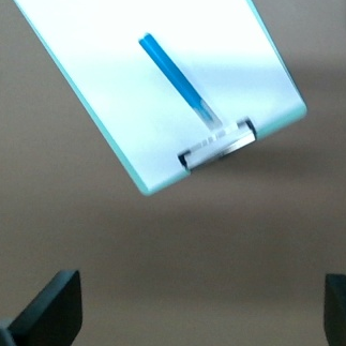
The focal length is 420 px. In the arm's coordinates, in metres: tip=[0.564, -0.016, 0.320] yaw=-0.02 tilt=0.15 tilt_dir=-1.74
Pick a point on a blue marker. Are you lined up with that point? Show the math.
Blue marker: pixel (177, 79)
Where the gripper would land: (228, 112)
Gap right in the picture ≈ -0.054 m
Gap up in the picture ≈ 0.039 m
Picture right, in the arm's axes = (cos(yaw), sin(yaw)) = (cos(-0.02), sin(-0.02)) = (1.000, -0.020)
Picture up, in the arm's axes = (-sin(yaw), cos(yaw)) = (0.020, 1.000)
Move = gap right * picture right + gap up * picture up = -0.054 * (1.000, -0.020) + 0.039 * (0.020, 1.000) = (-0.053, 0.040) m
New position = tip + move = (0.564, -0.016) + (-0.053, 0.040) = (0.511, 0.024) m
Length of the move = sqrt((-0.053)^2 + 0.040^2) = 0.066 m
Lined up (within 0.02 m)? 0.066 >= 0.02, so no
